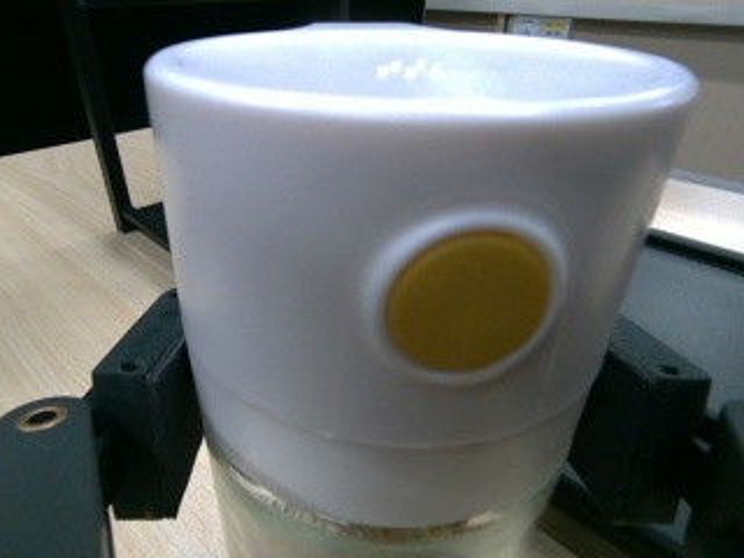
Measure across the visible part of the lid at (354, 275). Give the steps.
Actual span ≈ 4.9 cm
Edge pixels: (180, 275), (619, 275)
Span in pixels = 619 − 180 = 439 px
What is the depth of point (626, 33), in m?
1.250
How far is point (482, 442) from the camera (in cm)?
5.8
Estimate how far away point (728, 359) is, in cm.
23.7
